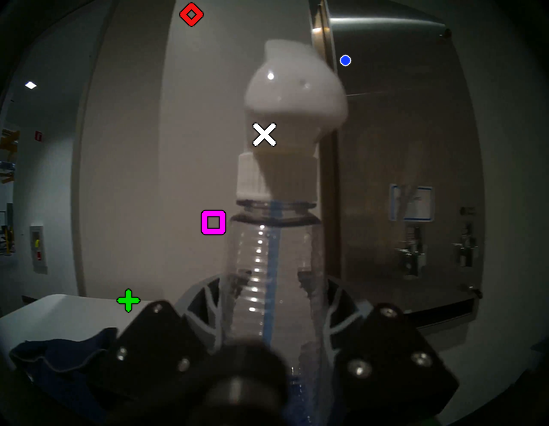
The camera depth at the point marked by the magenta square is 354 millimeters.
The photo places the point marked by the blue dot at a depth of 312 millimeters.
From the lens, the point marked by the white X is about 84 millimeters away.
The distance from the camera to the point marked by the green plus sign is 537 millimeters.
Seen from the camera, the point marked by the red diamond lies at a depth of 348 millimeters.
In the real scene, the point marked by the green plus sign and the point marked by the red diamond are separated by 727 millimeters, point to point.
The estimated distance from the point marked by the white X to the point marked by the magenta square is 292 millimeters.
